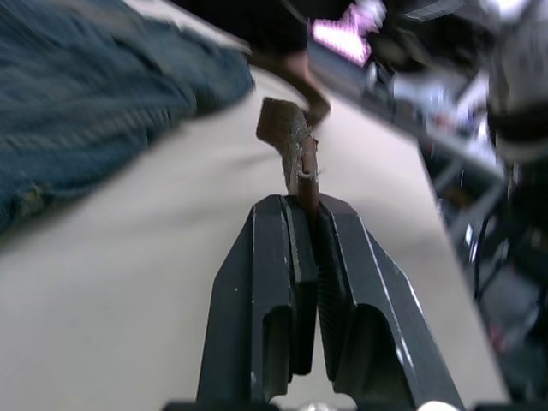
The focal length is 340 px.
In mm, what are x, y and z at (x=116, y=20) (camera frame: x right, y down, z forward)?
(-164, -195, 351)

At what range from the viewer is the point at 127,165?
8.92 inches

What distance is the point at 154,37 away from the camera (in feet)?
1.211

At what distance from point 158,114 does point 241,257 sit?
0.225m

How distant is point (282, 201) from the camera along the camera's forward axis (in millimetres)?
80

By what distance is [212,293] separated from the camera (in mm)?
63

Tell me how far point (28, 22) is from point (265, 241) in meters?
0.305

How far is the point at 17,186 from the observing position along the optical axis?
0.485 ft

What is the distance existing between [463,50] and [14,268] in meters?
0.278

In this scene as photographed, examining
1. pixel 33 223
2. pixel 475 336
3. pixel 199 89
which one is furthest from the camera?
pixel 199 89

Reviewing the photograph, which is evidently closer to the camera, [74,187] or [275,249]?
[275,249]

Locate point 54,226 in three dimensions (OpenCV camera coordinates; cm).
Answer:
(-10.6, 1.1, 16.2)

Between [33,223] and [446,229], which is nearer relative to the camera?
[33,223]

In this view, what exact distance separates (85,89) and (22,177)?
0.375 feet

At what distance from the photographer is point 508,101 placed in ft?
0.805

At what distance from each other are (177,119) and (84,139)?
0.094 metres

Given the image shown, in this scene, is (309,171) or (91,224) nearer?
(309,171)

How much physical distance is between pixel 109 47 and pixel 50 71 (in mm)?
57

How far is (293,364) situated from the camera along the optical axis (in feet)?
0.211

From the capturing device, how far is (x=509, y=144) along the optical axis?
0.885ft

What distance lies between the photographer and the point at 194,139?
0.968ft

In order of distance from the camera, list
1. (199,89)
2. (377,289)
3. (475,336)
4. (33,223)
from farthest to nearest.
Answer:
(199,89) → (475,336) → (33,223) → (377,289)

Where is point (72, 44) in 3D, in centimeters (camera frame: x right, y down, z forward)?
(-15.7, -12.6, 26.0)
